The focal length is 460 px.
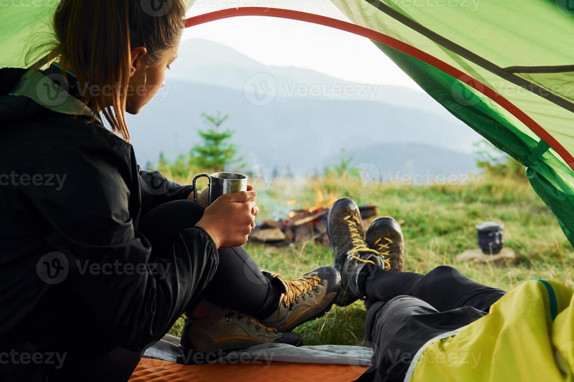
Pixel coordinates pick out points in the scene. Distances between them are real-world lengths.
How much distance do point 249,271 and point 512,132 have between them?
3.26 feet

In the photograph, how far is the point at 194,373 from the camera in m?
1.27

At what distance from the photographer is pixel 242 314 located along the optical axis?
1352mm

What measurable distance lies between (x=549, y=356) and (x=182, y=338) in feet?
3.38

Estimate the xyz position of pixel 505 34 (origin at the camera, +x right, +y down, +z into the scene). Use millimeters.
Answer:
(639, -458, 1351)

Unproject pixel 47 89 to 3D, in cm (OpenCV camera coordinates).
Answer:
(-41, -17, 78)

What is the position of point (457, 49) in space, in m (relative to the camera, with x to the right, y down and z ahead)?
(0.54, -0.45, 1.47)

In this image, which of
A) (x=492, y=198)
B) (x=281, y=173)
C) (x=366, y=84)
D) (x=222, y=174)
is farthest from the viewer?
(x=366, y=84)

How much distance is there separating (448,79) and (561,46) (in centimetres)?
37

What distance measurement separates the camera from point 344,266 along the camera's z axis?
1.86 meters

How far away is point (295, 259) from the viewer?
2.46 m

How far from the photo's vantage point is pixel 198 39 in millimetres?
6465

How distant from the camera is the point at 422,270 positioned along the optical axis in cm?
231

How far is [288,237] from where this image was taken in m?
2.77

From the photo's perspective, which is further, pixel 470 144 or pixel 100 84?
pixel 470 144

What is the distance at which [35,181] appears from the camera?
27.7 inches

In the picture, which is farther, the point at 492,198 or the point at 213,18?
the point at 492,198

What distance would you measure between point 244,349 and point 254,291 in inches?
7.3

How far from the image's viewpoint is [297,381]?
1.24m

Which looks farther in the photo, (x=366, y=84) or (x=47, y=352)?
(x=366, y=84)

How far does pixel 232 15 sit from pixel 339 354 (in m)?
1.27

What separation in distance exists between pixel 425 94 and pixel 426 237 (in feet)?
16.0

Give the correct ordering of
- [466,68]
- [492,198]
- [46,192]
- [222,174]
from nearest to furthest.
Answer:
[46,192], [222,174], [466,68], [492,198]
